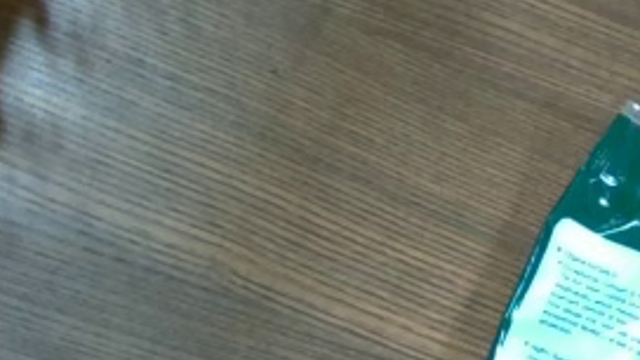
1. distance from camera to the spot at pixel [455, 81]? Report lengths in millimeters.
It's 272 mm away.
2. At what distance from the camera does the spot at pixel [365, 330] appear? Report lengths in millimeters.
267 mm, roughly.
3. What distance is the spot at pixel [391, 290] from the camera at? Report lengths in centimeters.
27 cm from the camera.
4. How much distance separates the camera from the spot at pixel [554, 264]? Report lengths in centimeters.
Maybe 25 cm.
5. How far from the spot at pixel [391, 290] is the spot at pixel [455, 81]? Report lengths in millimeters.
Approximately 78 mm.
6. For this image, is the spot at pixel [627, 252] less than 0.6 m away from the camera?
Yes.
